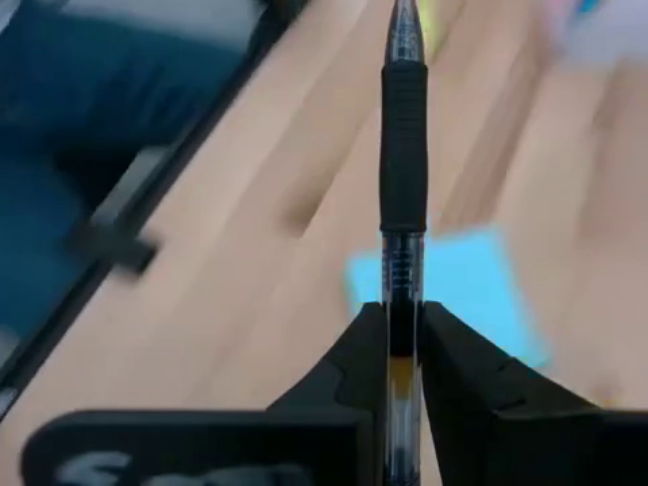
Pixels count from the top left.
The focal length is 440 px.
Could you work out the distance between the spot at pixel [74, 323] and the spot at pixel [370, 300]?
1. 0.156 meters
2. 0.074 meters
1.

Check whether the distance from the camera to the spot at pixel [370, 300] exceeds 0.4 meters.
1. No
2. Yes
1.

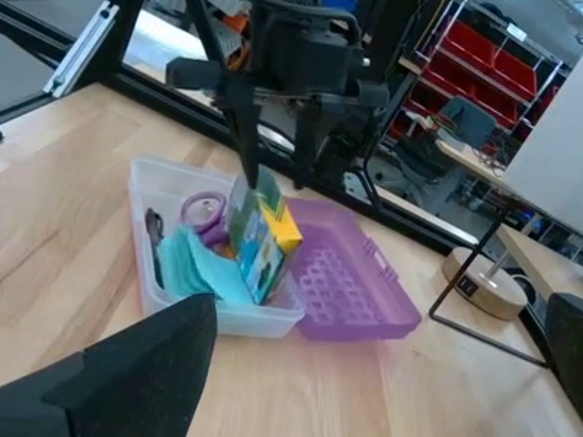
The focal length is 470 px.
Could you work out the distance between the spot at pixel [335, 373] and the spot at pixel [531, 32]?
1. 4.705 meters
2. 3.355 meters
1.

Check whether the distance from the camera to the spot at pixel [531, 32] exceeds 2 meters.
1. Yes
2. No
1.

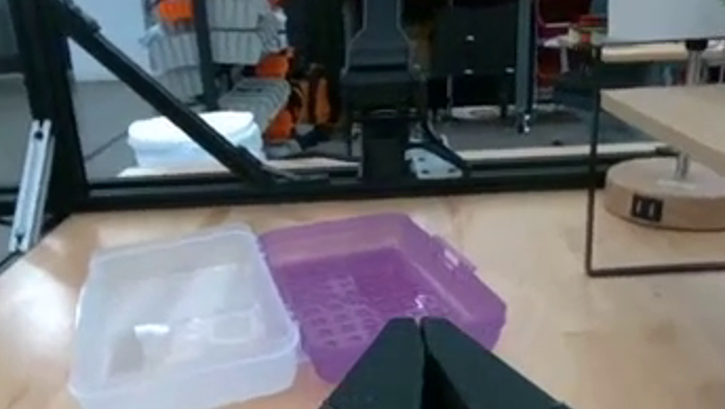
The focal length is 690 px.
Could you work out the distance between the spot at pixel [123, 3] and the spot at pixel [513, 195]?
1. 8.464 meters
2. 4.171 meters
2.

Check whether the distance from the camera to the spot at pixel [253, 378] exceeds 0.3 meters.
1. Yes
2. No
1.

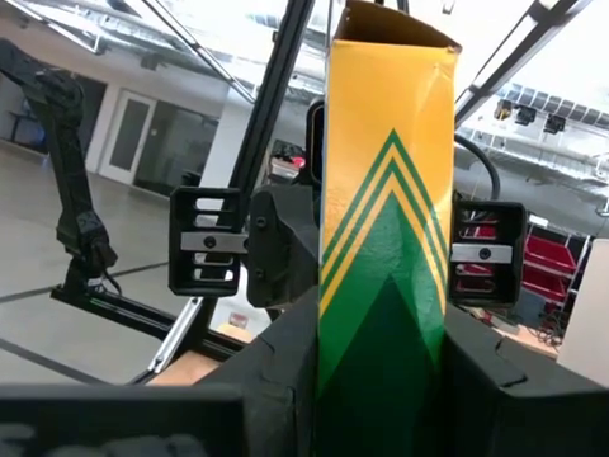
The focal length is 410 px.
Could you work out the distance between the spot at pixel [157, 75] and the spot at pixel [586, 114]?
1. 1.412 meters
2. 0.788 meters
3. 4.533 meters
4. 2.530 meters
3.

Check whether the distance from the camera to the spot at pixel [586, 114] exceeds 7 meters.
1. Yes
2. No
2.

